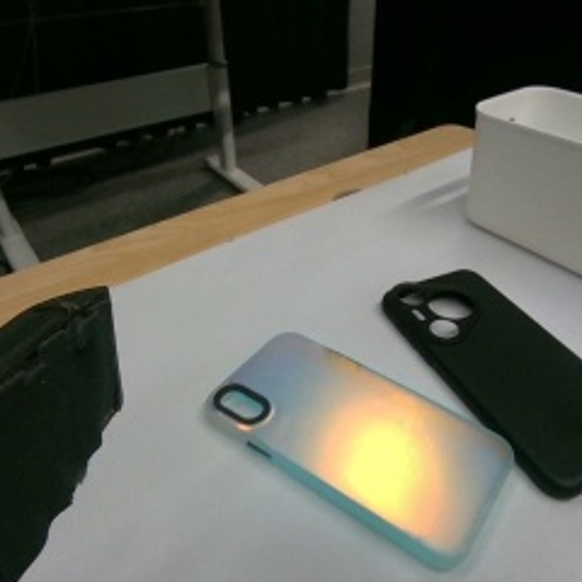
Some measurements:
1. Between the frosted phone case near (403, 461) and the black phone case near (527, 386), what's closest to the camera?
It looks like the frosted phone case is nearer.
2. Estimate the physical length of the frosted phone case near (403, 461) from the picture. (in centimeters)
My estimate is 14.3 centimeters.
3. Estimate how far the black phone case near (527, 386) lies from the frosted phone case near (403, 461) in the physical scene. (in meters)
About 0.087 meters.
